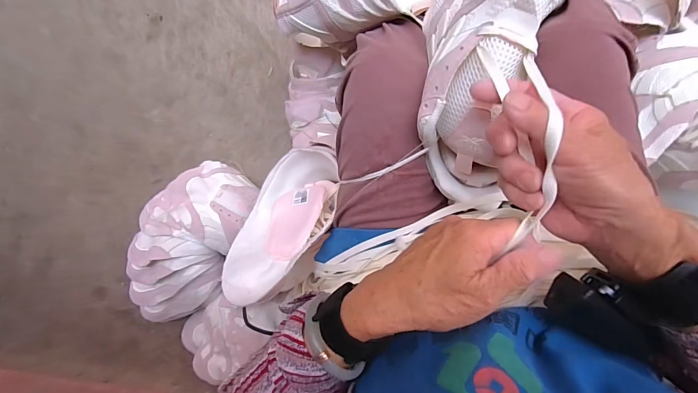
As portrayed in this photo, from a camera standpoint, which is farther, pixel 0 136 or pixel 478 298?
pixel 0 136

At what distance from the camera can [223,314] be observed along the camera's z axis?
0.701 m

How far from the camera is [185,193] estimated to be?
0.677m

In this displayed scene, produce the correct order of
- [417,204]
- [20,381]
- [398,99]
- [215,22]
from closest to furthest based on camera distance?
[398,99] → [417,204] → [215,22] → [20,381]

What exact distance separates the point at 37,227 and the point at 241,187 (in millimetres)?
639

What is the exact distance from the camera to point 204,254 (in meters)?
0.683

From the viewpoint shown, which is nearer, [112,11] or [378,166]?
[378,166]

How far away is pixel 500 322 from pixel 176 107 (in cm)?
81.2

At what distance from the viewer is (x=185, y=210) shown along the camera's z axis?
65.7cm

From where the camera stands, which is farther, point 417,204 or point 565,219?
point 417,204

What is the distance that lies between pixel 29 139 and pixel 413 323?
1.094 meters

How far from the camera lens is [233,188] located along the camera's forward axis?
68.7cm

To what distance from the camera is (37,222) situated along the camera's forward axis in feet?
2.923

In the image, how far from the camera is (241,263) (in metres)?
0.446

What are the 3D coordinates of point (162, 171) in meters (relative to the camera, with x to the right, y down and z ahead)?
(-0.450, -0.060, 0.828)

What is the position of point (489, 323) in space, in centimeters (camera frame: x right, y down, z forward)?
(10.0, 9.0, 24.6)

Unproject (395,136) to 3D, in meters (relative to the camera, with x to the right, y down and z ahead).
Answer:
(0.044, -0.057, 0.327)

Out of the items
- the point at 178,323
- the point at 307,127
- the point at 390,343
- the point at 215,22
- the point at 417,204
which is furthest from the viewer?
the point at 178,323

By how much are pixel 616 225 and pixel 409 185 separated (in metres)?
0.170

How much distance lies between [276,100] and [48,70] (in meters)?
0.586

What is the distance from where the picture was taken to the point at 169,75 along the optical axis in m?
0.792

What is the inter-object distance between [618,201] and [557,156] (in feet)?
0.137

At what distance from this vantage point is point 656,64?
50.4cm
